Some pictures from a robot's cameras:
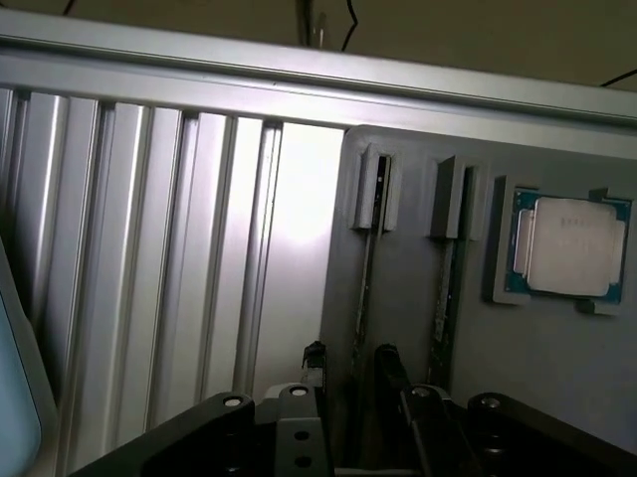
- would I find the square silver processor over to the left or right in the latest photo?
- right
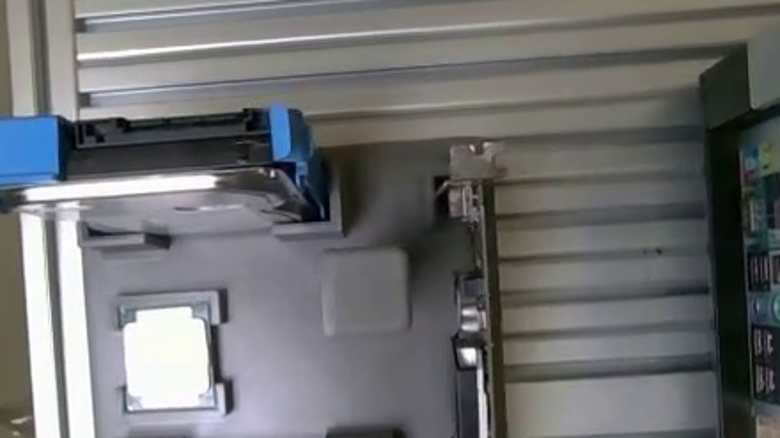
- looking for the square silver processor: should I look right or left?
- left
